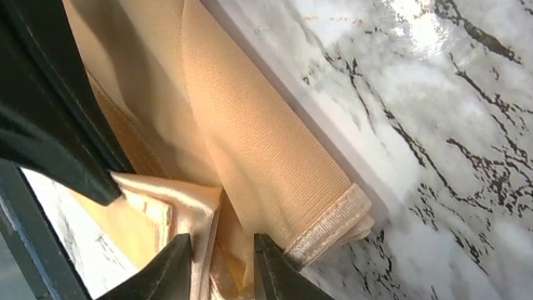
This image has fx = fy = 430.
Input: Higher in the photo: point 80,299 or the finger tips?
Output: The finger tips
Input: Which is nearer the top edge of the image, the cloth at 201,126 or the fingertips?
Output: The cloth at 201,126
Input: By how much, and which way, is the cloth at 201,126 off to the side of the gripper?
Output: 0.6 centimetres left
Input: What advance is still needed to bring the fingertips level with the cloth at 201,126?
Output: About 2.0 centimetres
